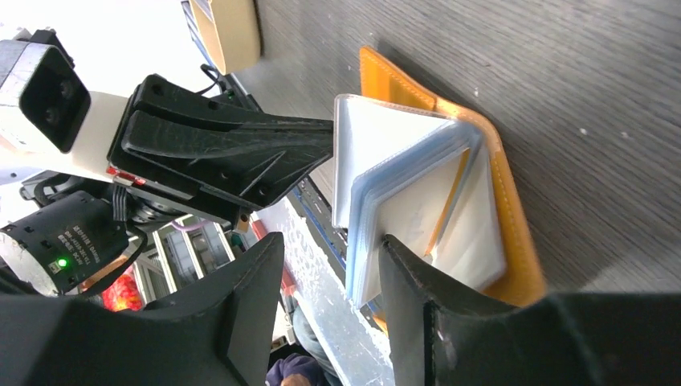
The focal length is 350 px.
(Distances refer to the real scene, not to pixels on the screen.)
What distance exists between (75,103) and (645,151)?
256 millimetres

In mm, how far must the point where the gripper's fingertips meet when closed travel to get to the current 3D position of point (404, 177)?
42

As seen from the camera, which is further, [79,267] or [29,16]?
[29,16]

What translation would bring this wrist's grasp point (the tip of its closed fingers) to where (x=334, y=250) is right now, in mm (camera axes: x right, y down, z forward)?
(1, 46, 269)

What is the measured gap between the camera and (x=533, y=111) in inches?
4.93

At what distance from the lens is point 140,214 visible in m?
0.257

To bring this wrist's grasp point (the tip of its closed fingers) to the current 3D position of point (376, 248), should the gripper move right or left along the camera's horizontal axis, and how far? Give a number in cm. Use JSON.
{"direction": "right", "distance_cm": 2.0}

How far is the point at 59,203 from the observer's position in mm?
233

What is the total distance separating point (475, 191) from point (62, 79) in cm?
21.5

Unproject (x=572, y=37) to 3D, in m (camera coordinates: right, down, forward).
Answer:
(0.072, -0.049, 0.104)

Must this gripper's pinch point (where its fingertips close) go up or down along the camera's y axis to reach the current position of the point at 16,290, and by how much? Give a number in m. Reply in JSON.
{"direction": "down", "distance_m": 0.042}

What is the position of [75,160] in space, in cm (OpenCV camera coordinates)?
(-15.1, -2.1, 19.8)

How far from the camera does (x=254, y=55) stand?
0.359 metres

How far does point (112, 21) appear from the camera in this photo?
63.6 cm

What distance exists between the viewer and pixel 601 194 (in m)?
0.116

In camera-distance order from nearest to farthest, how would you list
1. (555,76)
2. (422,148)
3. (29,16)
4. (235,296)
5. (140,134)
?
1. (235,296)
2. (555,76)
3. (422,148)
4. (140,134)
5. (29,16)

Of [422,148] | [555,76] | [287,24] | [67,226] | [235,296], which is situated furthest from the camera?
[287,24]

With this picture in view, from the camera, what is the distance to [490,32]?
0.419 feet

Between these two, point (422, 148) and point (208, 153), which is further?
point (208, 153)

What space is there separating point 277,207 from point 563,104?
0.544 meters

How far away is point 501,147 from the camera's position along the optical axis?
0.141 metres

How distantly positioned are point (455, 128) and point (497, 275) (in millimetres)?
71

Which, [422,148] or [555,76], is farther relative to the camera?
[422,148]

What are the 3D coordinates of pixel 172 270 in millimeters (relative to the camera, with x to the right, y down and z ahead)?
(-1898, 847, 4000)

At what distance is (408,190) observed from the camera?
135 mm

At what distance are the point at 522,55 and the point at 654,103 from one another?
0.042 m

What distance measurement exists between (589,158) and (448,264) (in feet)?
0.291
